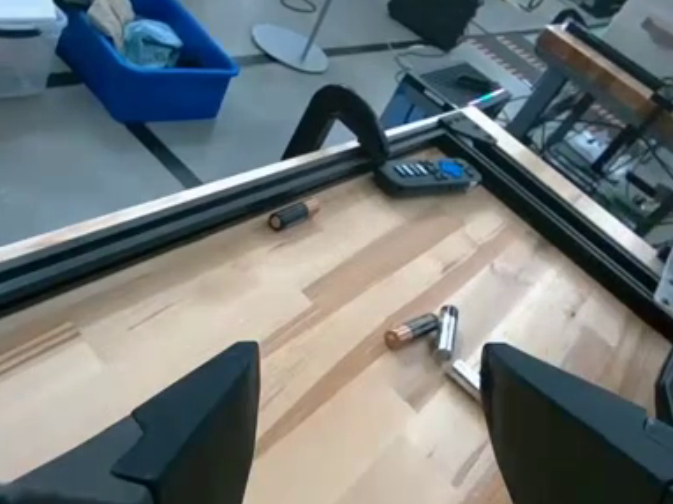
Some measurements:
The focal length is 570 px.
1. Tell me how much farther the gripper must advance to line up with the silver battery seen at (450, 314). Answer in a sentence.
The gripper's remaining advance to be level with the silver battery seen at (450, 314) is 302 millimetres.
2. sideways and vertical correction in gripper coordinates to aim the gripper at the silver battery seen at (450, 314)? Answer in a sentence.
To line the gripper up with the silver battery seen at (450, 314) in its own frame, it should move 83 millimetres to the right and 123 millimetres down.
